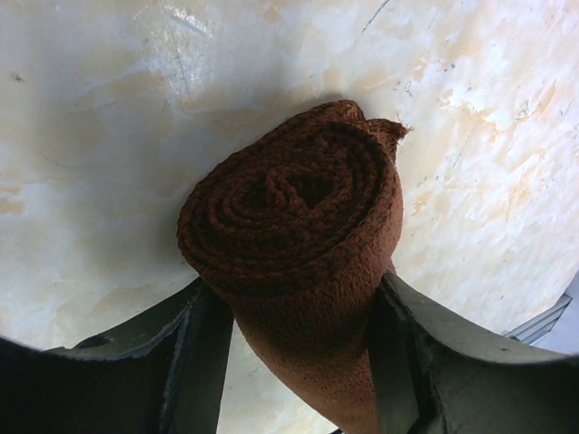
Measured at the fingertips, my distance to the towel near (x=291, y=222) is 46 mm.
